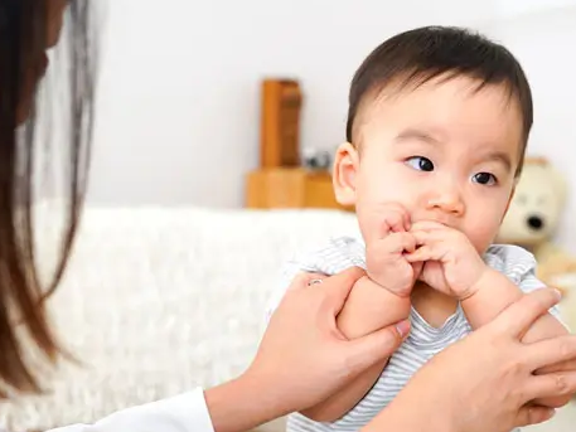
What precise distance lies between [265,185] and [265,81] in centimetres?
40

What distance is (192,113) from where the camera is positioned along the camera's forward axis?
3630mm

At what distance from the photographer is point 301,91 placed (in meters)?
3.94

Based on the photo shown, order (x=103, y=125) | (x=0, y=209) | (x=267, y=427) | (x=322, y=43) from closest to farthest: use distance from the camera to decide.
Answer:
(x=0, y=209)
(x=267, y=427)
(x=103, y=125)
(x=322, y=43)

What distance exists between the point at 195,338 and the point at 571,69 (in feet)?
9.47

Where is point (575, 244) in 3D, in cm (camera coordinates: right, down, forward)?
(115, 12, 406)

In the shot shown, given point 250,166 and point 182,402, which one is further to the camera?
point 250,166

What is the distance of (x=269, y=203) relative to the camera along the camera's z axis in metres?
3.71

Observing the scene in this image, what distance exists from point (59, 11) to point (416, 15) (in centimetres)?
377

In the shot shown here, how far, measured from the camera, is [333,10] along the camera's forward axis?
402 centimetres

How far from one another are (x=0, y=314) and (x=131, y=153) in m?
2.86

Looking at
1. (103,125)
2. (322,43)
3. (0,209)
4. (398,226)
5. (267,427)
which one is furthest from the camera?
(322,43)

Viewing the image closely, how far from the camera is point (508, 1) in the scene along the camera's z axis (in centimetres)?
446

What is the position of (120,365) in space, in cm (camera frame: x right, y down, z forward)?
(-26, 23, 151)

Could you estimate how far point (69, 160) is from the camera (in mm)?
685

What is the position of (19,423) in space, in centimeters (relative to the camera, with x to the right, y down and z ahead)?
(-38, 30, 142)

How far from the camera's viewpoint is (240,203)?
12.6ft

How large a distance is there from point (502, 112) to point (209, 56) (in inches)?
111

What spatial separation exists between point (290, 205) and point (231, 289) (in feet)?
6.27

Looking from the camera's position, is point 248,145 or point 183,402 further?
point 248,145

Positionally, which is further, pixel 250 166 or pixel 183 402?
pixel 250 166

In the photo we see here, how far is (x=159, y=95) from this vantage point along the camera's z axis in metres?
3.51

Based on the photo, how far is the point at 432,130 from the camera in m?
0.90
